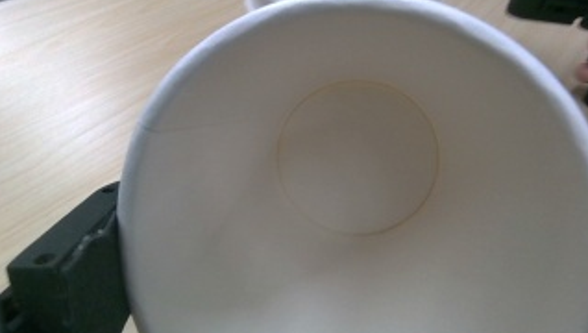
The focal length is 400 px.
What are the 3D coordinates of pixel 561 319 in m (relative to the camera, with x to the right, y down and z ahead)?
(0.047, 0.027, 0.071)

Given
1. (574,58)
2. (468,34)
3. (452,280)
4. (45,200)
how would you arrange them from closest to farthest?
(468,34)
(452,280)
(45,200)
(574,58)

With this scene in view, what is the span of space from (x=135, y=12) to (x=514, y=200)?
40.5 cm

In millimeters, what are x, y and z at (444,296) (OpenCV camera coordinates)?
(34, 29, 91)

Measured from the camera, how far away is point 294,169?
10.9cm

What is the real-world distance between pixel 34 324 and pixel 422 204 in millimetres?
89

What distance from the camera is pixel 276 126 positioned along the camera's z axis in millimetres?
100

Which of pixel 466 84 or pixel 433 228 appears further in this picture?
pixel 433 228

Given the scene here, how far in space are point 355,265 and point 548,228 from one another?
45 millimetres

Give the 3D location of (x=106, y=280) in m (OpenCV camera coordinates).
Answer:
(-0.034, 0.021, 0.071)

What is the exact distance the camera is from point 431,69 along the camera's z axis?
7.9 centimetres

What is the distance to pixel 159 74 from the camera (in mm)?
320

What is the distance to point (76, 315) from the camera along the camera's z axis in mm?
63

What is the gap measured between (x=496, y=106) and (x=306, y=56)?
0.123 feet

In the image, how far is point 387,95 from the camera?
0.098 m

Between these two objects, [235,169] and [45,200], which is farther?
[45,200]

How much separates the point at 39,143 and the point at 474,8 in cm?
43.4

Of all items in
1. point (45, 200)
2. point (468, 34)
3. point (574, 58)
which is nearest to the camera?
point (468, 34)

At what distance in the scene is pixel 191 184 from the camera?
3.36 inches

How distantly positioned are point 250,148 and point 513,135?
0.056m

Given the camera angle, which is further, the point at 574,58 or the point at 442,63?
the point at 574,58

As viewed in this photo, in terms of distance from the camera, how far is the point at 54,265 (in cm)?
6.0

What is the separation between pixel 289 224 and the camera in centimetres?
10.7
